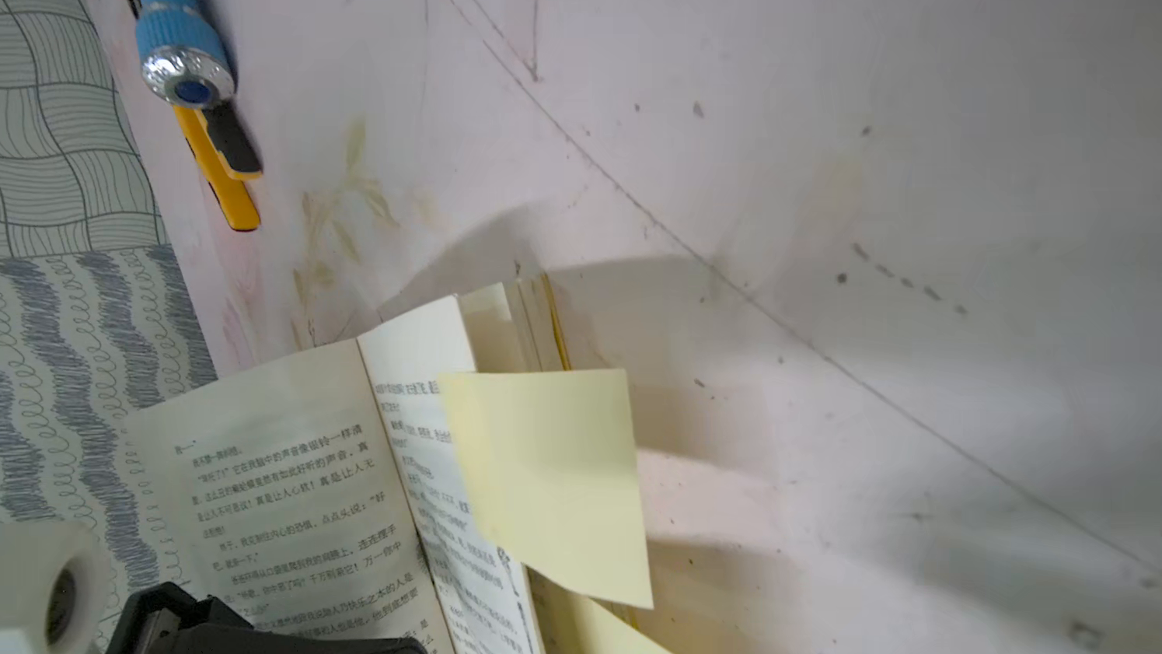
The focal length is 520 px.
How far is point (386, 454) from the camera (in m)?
0.249
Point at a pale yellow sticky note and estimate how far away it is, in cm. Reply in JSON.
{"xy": [543, 429], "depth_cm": 12.9}
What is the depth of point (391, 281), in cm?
22.7
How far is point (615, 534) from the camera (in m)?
0.123
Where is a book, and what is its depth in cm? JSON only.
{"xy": [341, 468], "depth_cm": 23.5}
